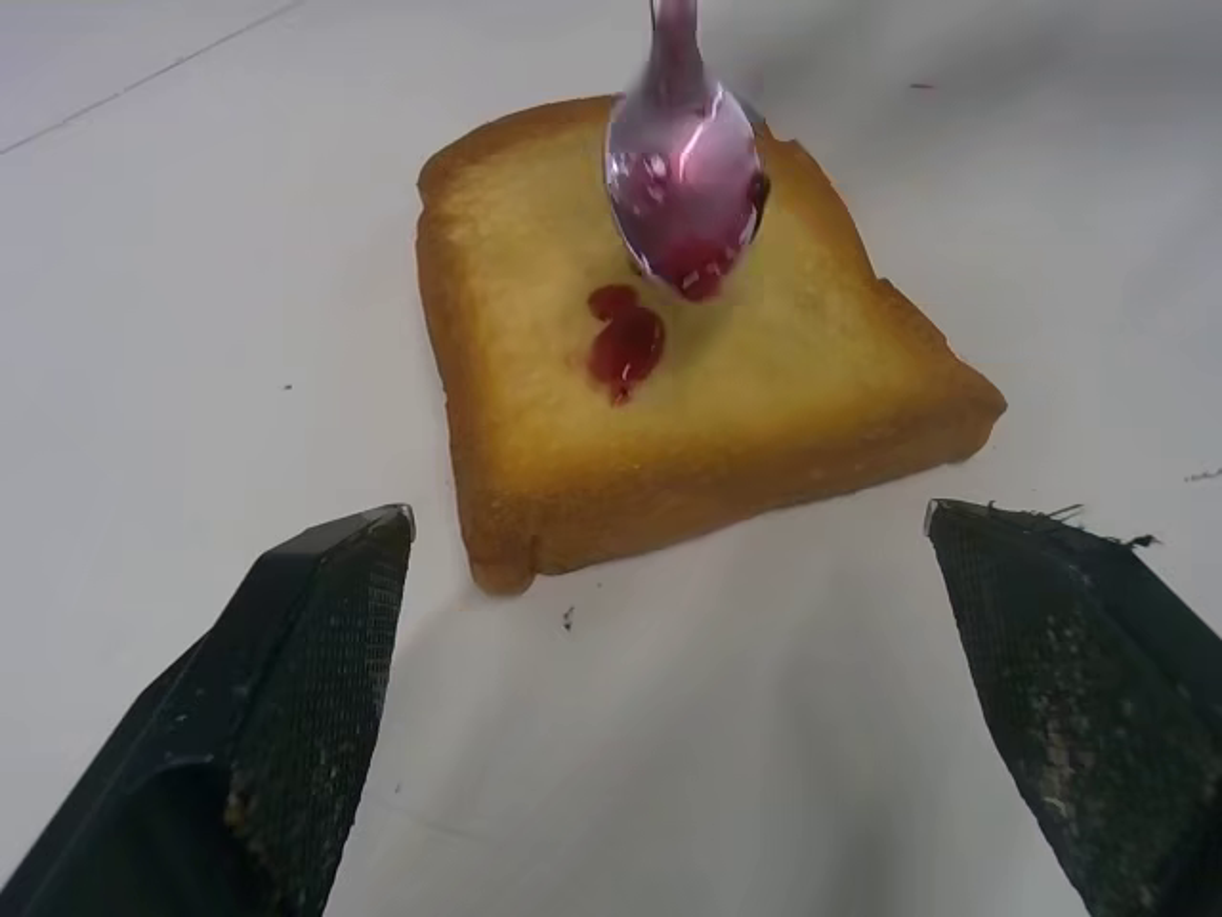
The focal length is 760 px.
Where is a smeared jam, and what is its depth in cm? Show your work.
Location: (625, 352)
Opposite edges: (592, 344), (663, 344)
Size in the image = 663 − 592 = 71 px
Real size ≈ 1.5 cm
Depth = focal length × real size / size in the image = 760 × 1.5 / 71 = 16.1 cm
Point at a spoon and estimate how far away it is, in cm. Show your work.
Location: (684, 180)
Opposite edges: (649, 58), (718, 289)
Size in the image = √((718 − 649)² + (289 − 58)²) = 241 px
Real size ≈ 3.9 cm
Depth = focal length × real size / size in the image = 760 × 3.9 / 241 = 12.3 cm
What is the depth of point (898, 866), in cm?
11.6
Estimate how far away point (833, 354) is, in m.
0.160
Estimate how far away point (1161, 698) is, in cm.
6.1
